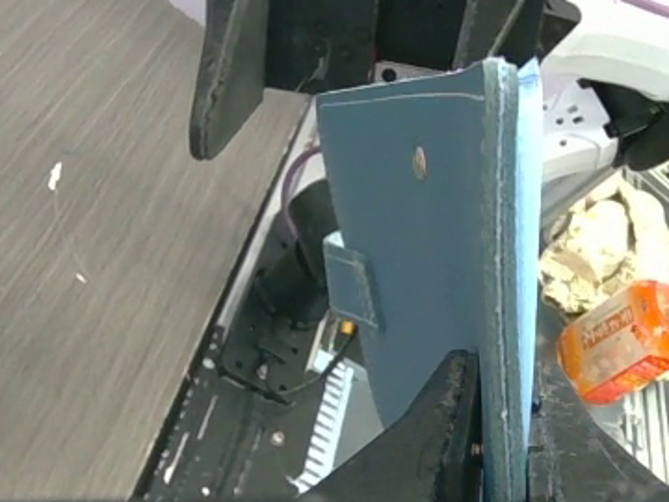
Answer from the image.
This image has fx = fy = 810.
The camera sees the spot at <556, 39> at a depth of 419mm.
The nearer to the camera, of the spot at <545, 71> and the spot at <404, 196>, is the spot at <404, 196>.
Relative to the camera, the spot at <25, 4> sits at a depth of 750mm.
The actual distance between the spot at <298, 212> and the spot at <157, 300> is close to 127mm.
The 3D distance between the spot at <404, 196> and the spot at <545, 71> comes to 342mm.
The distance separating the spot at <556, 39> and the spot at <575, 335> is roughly 555mm.
